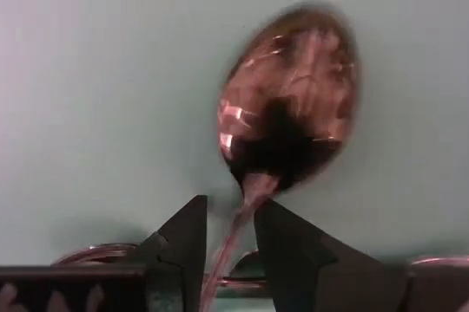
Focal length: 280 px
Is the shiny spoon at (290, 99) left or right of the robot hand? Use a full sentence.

The shiny spoon at (290, 99) lies to the gripper's right.

